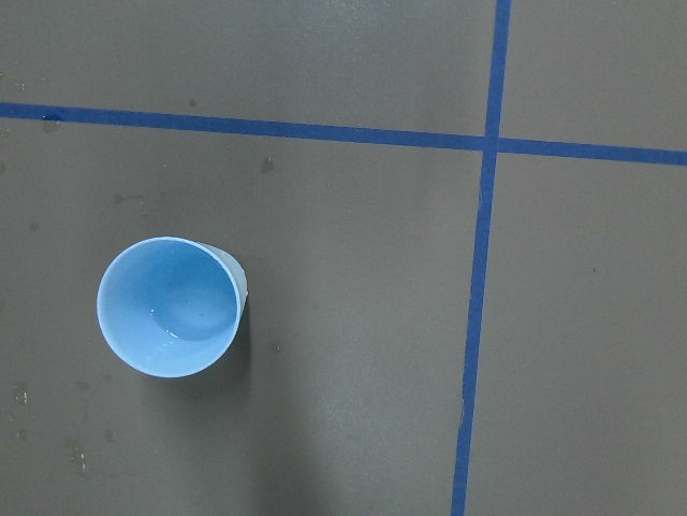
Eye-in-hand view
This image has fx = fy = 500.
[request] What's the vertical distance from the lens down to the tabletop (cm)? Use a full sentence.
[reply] The lens's height over the tabletop is 34.6 centimeters.
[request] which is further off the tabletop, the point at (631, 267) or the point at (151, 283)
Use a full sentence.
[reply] Of the point at (631, 267) and the point at (151, 283), the point at (151, 283) is higher.
